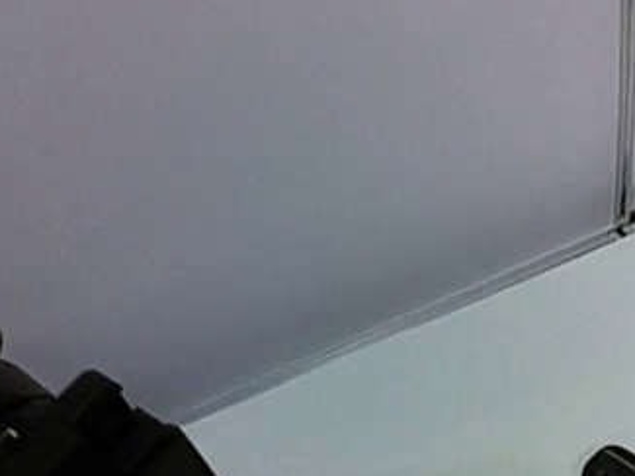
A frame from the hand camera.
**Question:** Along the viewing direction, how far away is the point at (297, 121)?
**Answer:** 57.1 centimeters or so.

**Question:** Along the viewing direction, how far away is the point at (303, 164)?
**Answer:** 59.3 centimeters or so.

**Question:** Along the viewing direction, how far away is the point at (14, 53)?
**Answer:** 46.1 centimeters or so.

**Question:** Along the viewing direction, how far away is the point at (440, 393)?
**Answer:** 56.9 centimeters or so.

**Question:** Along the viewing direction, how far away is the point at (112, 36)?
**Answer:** 48.2 centimeters or so.

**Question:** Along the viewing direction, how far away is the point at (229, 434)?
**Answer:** 59.1 centimeters or so.

